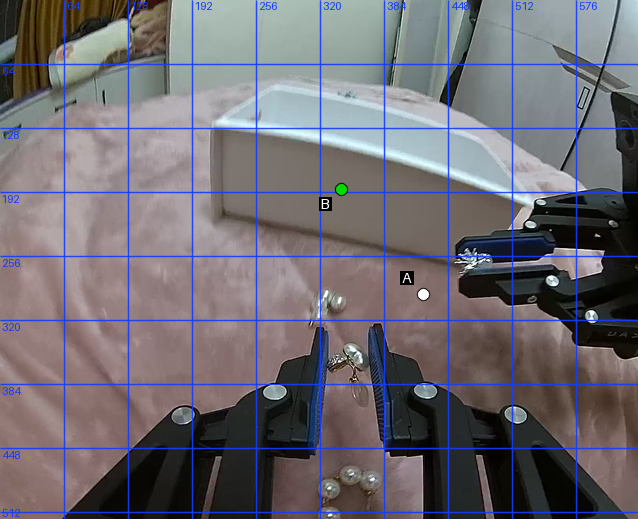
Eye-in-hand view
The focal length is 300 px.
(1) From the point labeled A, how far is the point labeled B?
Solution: Around 11.6 cm, point to point.
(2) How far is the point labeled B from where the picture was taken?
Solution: Its depth is about 24.6 cm.
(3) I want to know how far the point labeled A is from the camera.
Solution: About 25.0 cm.
